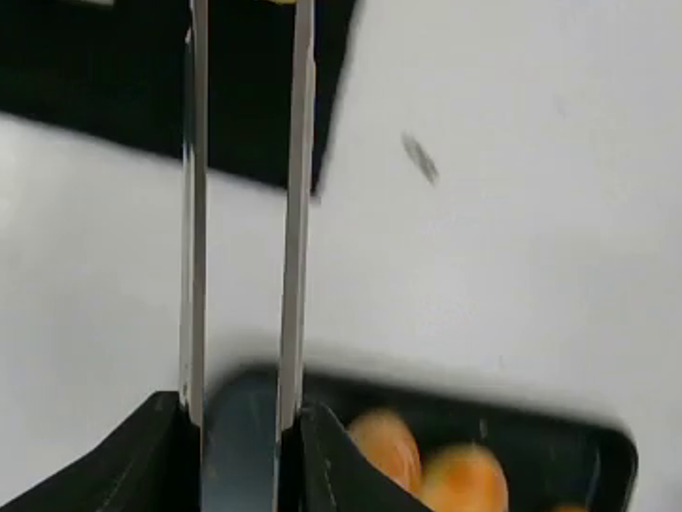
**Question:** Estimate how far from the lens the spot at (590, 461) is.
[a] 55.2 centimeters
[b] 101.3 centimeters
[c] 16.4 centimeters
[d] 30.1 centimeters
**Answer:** a

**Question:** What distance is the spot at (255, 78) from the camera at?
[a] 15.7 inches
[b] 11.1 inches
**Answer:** a

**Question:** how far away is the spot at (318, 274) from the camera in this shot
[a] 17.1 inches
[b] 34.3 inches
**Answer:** a

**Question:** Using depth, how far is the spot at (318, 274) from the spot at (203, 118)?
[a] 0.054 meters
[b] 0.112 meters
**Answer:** b

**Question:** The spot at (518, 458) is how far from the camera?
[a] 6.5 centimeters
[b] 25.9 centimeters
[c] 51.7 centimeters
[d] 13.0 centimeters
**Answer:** c

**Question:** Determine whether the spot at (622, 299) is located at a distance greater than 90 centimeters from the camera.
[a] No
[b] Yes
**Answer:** a

